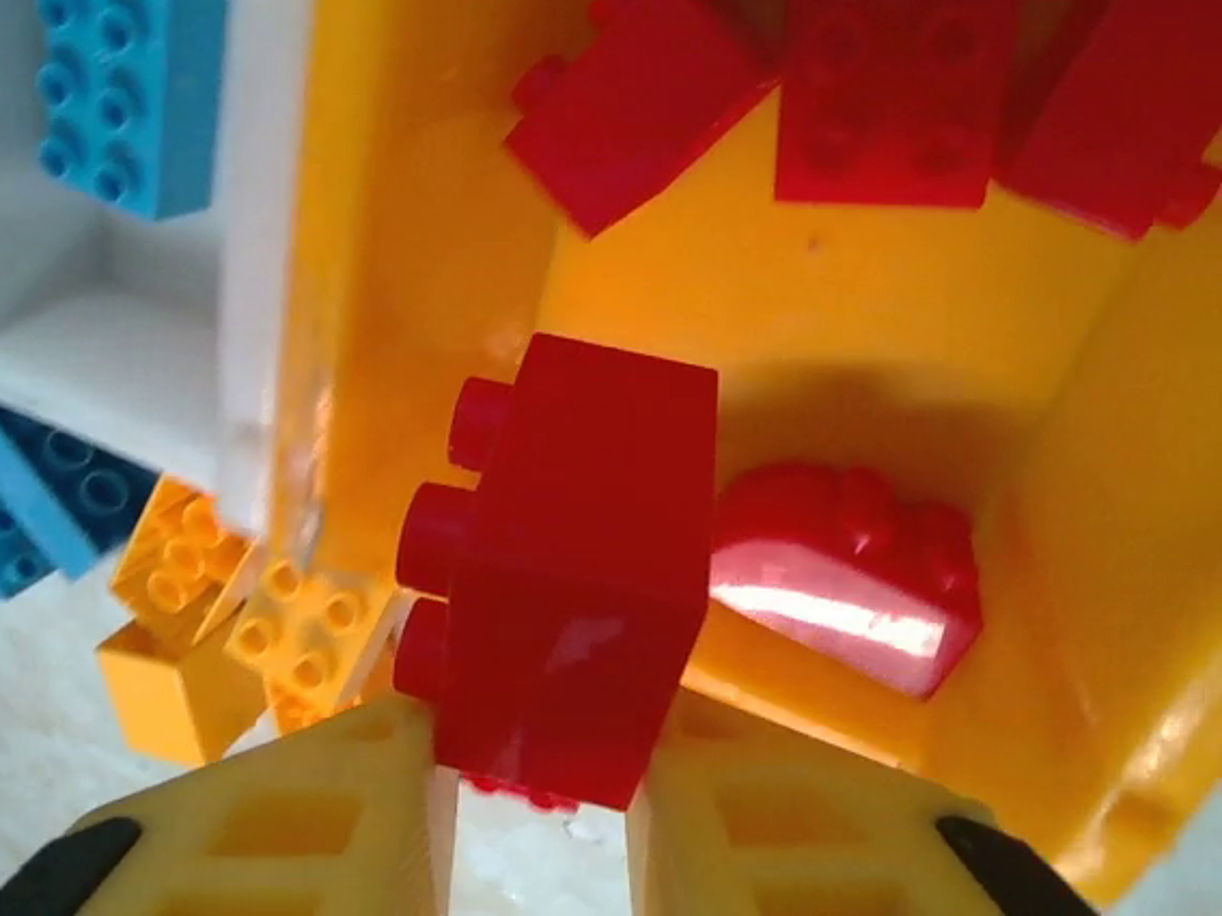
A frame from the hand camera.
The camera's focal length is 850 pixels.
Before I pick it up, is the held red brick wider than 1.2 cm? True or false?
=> True
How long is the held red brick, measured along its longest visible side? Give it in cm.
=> Approximately 4.4 cm
